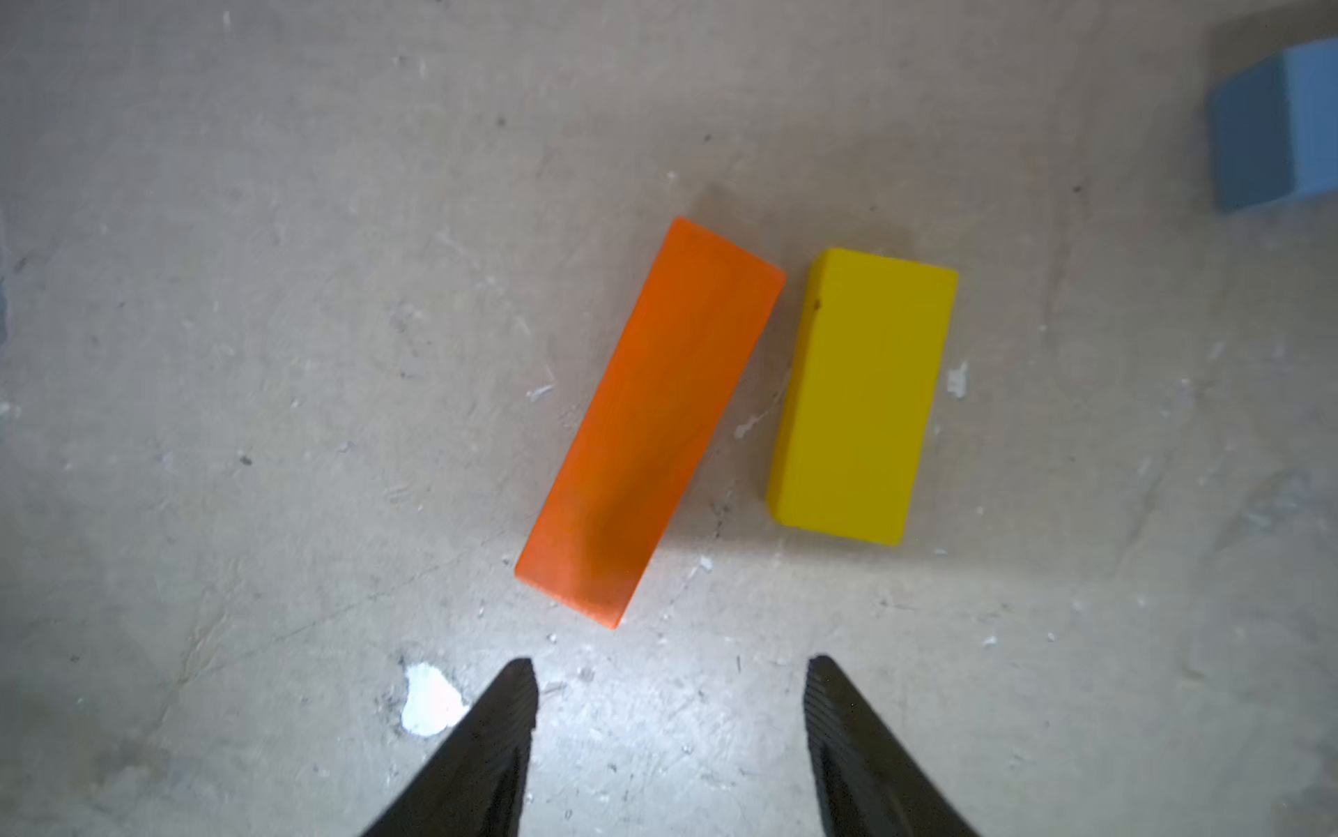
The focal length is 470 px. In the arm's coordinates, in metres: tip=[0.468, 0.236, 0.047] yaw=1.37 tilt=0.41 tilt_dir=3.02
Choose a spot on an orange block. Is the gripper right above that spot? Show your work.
Orange block: pixel (651, 421)
Spot straight below the gripper: (672, 608)
Error right in the image: about -0.005 m
Error up in the image: about 0.049 m
Image right, in the arm's axes = (cos(yaw), sin(yaw)) = (cos(1.37), sin(1.37)) = (0.199, 0.980)
Image up, in the arm's axes = (-sin(yaw), cos(yaw)) = (-0.980, 0.199)
Move = error right * image right + error up * image up = -0.005 * (0.199, 0.980) + 0.049 * (-0.980, 0.199) = (-0.049, 0.005) m
Goal = tip + move = (0.468, 0.236) + (-0.049, 0.005) = (0.419, 0.241) m
Distance to move = sqrt((-0.049)^2 + 0.005^2) = 0.049 m
Lined up (within 0.02 m)? 0.049 >= 0.02, so no
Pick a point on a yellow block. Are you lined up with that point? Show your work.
Yellow block: pixel (862, 396)
Spot straight below the gripper: (672, 608)
Error right in the image: about 0.043 m
Error up in the image: about 0.055 m
Image right, in the arm's axes = (cos(yaw), sin(yaw)) = (cos(1.37), sin(1.37)) = (0.199, 0.980)
Image up, in the arm's axes = (-sin(yaw), cos(yaw)) = (-0.980, 0.199)
Move = error right * image right + error up * image up = 0.043 * (0.199, 0.980) + 0.055 * (-0.980, 0.199) = (-0.045, 0.053) m
Goal = tip + move = (0.468, 0.236) + (-0.045, 0.053) = (0.423, 0.289) m
Distance to move = sqrt((-0.045)^2 + 0.053^2) = 0.070 m
Lined up (within 0.02 m)? 0.070 >= 0.02, so no
